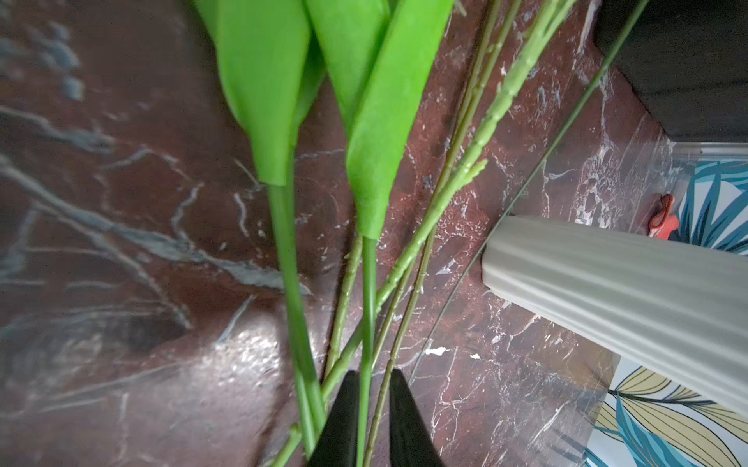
- Work out how much the end effector should move sideways and vertically to point at the white ribbed vase @ [653, 297]. (Unit: centimetres) No need to be exact. Answer in a sentence.
- To face the white ribbed vase @ [653, 297] head-on, the hand should translate 12 centimeters right and 2 centimeters up.
- Quick one: depth of the white ribbed vase @ [653, 297]? (Unit: centimetres) No need to be exact. Answer in a sentence.
- Looking through the camera, the white ribbed vase @ [653, 297] is about 11 centimeters away.
